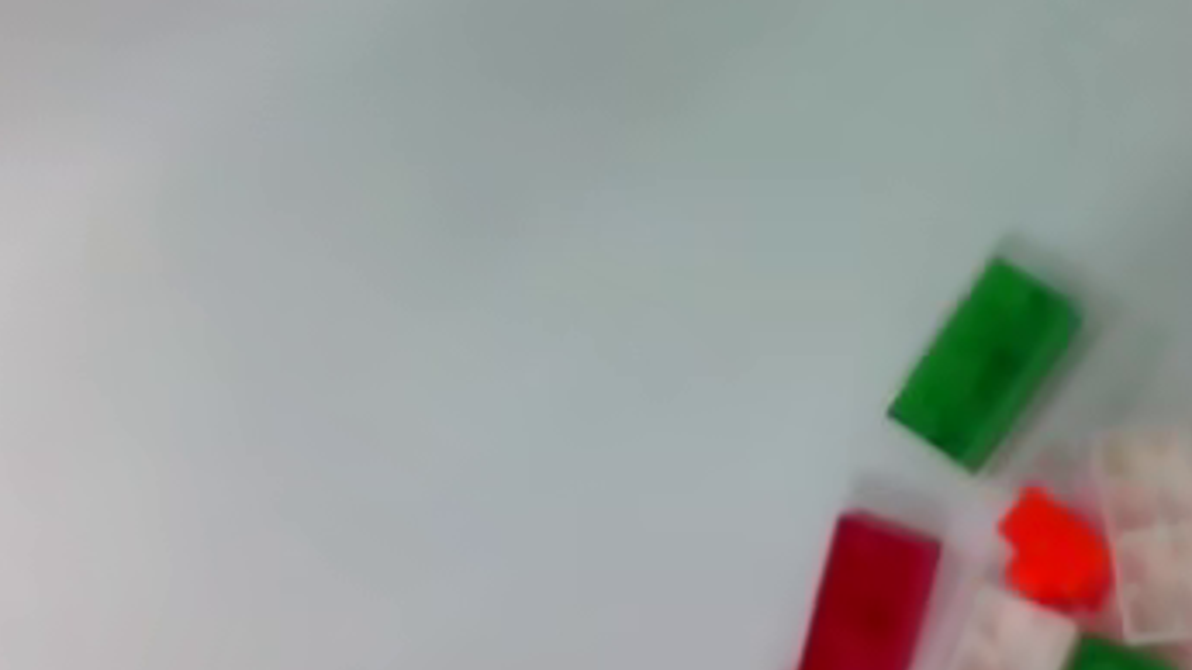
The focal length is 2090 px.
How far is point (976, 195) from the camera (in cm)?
35.4
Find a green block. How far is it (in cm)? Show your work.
Position in the image: (982, 367)
Edges: (935, 443), (1040, 285)
Span in the image = √((1040 − 935)² + (443 − 285)²) = 190 px
Real span ≈ 3.0 cm
Distance from the camera = focal length × real span ÷ span in the image = 2090 × 3.0 ÷ 190 = 33.0 cm
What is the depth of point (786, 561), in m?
0.342
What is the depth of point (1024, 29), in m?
0.362
